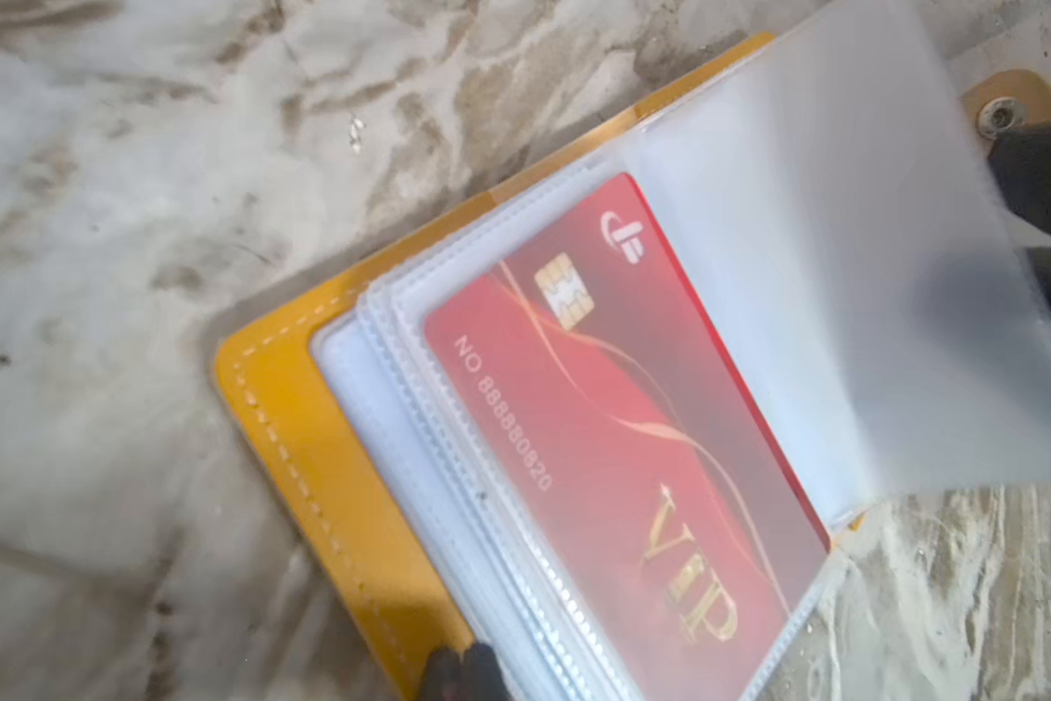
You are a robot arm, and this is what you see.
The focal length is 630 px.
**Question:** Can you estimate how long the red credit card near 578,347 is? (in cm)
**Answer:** 8.3 centimeters

